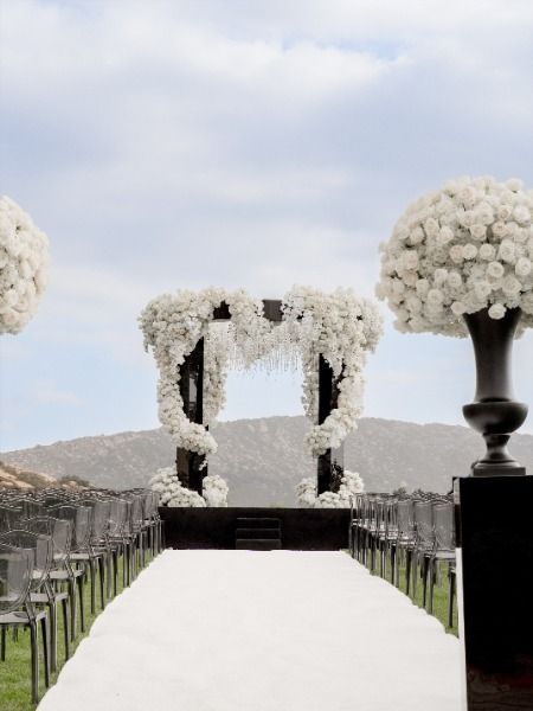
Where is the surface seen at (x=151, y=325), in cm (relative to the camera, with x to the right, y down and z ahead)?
(-183, -48, 1717)

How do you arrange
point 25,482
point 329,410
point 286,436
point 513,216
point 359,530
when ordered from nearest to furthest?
1. point 513,216
2. point 359,530
3. point 329,410
4. point 25,482
5. point 286,436

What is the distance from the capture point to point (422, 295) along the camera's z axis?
17.0ft

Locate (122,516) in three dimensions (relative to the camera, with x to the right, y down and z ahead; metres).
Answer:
(-1.55, 1.73, 11.66)

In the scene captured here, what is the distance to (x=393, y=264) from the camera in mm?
5277

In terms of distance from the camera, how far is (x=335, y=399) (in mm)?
17047

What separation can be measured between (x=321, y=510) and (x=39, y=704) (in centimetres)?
1074

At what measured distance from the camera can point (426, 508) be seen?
30.2ft

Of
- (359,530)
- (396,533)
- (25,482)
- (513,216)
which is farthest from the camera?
(25,482)

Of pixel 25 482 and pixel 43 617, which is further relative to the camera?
pixel 25 482

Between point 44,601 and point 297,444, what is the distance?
34.9 meters

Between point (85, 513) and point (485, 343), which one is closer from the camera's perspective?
point (485, 343)

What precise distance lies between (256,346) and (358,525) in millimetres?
3681

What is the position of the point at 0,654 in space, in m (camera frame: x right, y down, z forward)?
(-1.74, 1.95, 7.07)

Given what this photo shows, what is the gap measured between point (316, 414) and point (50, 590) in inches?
427

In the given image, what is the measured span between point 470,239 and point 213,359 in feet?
41.5

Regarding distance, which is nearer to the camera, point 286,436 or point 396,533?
point 396,533

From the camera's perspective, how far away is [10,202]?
27.2 ft

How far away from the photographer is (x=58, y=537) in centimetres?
723

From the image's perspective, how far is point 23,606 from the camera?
6.11 metres

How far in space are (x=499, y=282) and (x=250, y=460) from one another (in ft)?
115

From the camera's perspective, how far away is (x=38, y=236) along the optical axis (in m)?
8.41

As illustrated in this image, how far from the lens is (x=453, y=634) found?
25.4ft
